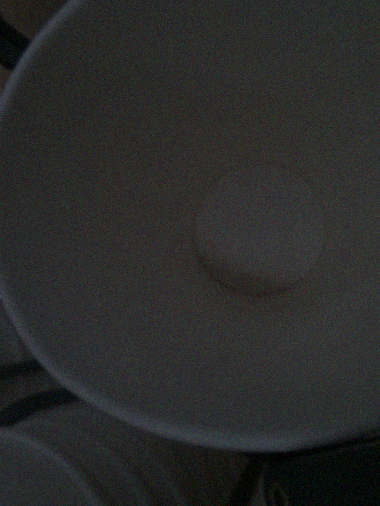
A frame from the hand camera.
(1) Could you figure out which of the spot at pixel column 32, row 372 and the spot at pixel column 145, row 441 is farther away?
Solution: the spot at pixel column 32, row 372
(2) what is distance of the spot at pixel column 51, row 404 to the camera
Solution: 13.2 cm
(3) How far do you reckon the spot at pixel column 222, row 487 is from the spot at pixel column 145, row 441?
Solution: 3.3 cm
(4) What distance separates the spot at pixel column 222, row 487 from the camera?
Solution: 11.9 cm
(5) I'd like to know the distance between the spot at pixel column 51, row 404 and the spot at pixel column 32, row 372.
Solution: 3.0 cm
